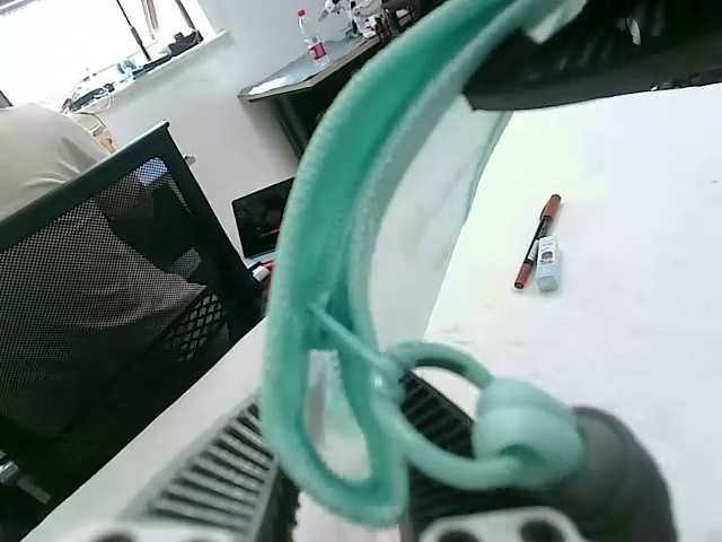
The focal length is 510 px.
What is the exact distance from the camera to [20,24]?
7.967 ft

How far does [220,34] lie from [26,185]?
232.9 cm

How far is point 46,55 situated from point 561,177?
2783 mm

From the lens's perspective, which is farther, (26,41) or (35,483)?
(26,41)

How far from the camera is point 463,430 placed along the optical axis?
3.79 inches

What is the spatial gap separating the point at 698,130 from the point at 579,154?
0.409 ft

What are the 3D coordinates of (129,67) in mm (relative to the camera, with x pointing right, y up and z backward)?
(-1240, 1088, -2721)

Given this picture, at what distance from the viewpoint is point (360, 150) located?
93 mm

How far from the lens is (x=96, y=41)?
262.9cm

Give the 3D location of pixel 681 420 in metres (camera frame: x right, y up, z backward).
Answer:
(0.192, -0.089, -0.308)

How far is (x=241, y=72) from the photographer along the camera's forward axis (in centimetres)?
292.3

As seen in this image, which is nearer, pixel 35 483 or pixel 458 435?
pixel 458 435

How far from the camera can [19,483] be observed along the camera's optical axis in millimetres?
762

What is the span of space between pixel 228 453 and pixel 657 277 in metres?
0.407

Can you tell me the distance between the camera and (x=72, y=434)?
2.631 feet

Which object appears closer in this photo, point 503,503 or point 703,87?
point 503,503

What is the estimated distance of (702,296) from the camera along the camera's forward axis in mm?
372

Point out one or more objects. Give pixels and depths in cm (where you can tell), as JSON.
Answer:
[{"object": "black mesh chair", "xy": [125, 294]}, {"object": "brown pen", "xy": [536, 239], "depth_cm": 51.1}, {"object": "band", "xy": [322, 237]}]
